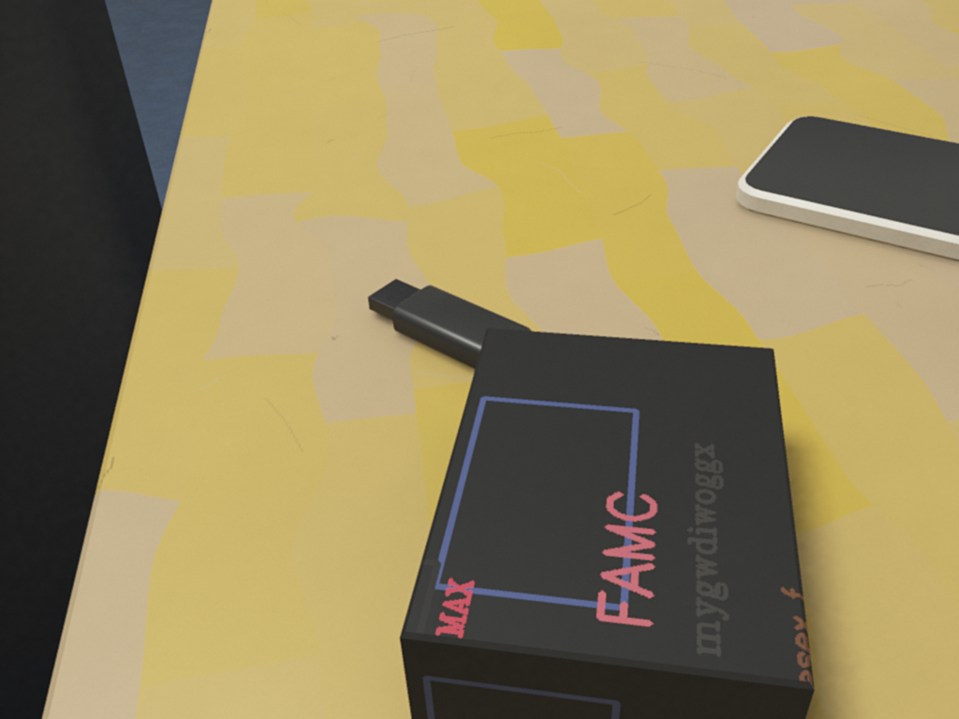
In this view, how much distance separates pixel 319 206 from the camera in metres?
0.326

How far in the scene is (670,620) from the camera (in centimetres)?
15.2

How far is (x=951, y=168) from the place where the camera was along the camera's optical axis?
0.314m

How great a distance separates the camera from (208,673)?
18.0cm

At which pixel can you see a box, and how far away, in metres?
(612, 539), 0.166 metres

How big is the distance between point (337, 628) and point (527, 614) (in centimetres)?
5.0

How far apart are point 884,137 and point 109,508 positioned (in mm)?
280

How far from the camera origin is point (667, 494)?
0.572 feet

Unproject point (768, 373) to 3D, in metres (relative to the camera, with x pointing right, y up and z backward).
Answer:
(0.062, -0.003, -0.201)

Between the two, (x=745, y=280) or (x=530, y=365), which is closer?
(x=530, y=365)

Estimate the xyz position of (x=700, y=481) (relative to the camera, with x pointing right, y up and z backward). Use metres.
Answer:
(0.041, -0.023, -0.177)

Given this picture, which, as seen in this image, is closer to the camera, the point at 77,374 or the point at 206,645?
the point at 206,645

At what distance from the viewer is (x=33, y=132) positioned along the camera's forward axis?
768 millimetres

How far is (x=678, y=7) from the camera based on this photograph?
47.9 centimetres

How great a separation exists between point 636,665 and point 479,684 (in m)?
0.027

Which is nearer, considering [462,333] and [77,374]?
[462,333]

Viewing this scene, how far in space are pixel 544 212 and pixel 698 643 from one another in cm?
19.3

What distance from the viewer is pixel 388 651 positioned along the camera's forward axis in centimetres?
18.3
